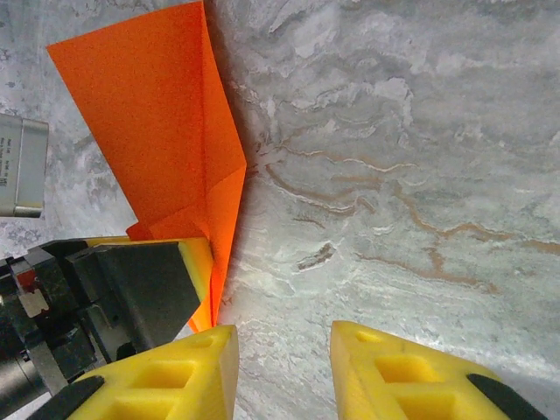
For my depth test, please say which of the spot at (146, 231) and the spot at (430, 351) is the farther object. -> the spot at (146, 231)
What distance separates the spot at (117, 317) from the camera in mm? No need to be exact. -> 156 millimeters
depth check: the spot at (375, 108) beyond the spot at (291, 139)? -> no
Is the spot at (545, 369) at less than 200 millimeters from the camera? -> yes
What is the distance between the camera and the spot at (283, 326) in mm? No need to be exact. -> 172 millimeters
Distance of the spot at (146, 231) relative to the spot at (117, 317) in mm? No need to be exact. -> 57 millimeters
